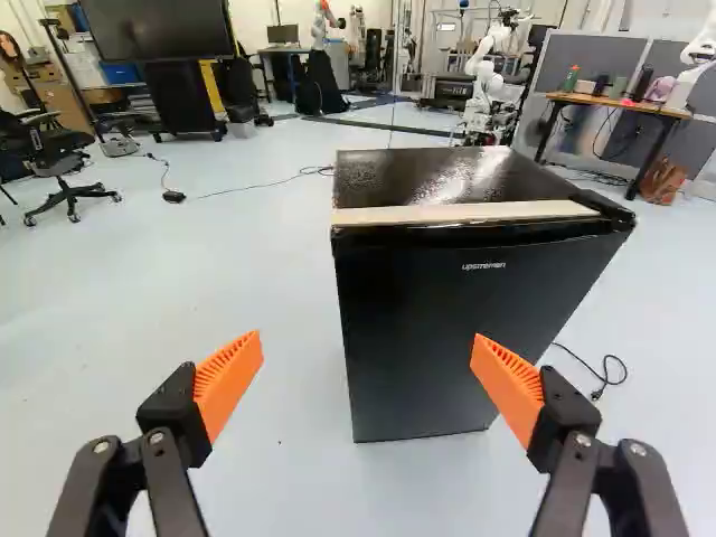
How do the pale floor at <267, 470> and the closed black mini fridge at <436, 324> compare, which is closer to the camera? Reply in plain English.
The pale floor at <267, 470> and the closed black mini fridge at <436, 324> differ in depth, and the closer of them is the closed black mini fridge.
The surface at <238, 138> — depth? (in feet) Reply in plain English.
The camera sees the surface at <238, 138> at a depth of 13.6 feet.
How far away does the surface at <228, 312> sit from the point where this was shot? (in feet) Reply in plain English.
Along the camera's viewing axis, the surface at <228, 312> is 4.4 feet out.
